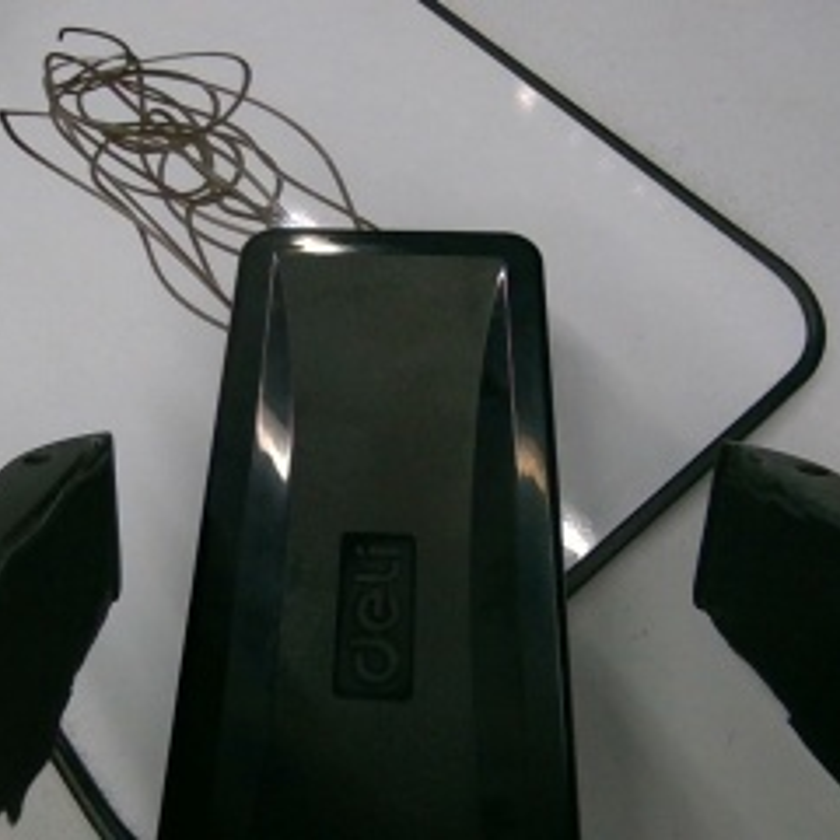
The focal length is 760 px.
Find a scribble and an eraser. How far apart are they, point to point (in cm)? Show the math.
Scribble: pixel (169, 148), depth ≈ 17.2 cm
Eraser: pixel (379, 565), depth ≈ 10.1 cm
Difference in the image plane ≈ 9.1 cm
Depth difference = 17.2 − 10.1 = 7.1 cm
Total distance = √(difference in the image plane² + depth difference²) = √(9.1² + 7.1²) = 11.5 cm
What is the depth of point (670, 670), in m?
0.123
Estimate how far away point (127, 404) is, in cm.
14.5
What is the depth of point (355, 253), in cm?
12.2
